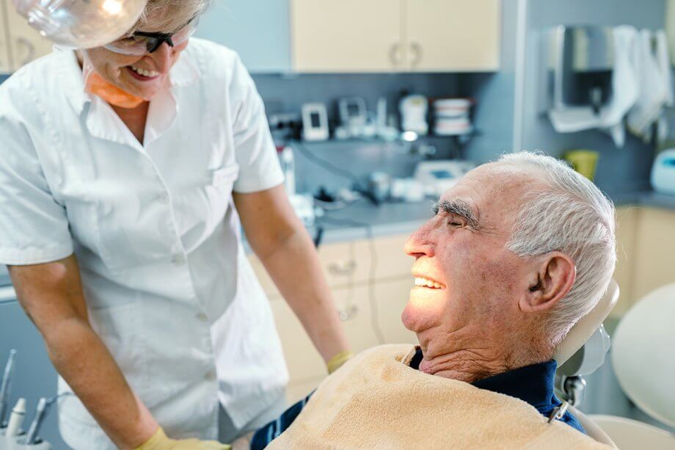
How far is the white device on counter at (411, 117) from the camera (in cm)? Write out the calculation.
Endpoints: (418, 94), (418, 135)
Actual size ≈ 21.1 cm
Size in the image = 135 - 94 = 41 px
Focal length ≈ 640 px
Depth = focal length · actual size / size in the image = 640 · 21.1 / 41 = 329.4 cm
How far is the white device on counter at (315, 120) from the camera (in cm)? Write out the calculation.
Endpoints: (315, 102), (315, 141)
Actual size ≈ 18.9 cm
Size in the image = 141 - 102 = 39 px
Depth = focal length · actual size / size in the image = 640 · 18.9 / 39 = 310.2 cm
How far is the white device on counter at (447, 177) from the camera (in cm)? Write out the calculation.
Endpoints: (416, 167), (473, 167)
Actual size ≈ 30.6 cm
Size in the image = 473 - 416 = 57 px
Depth = focal length · actual size / size in the image = 640 · 30.6 / 57 = 343.6 cm
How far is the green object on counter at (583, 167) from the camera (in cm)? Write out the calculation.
Endpoints: (563, 159), (599, 159)
Actual size ≈ 18.5 cm
Size in the image = 599 - 563 = 36 px
Depth = focal length · actual size / size in the image = 640 · 18.5 / 36 = 328.9 cm
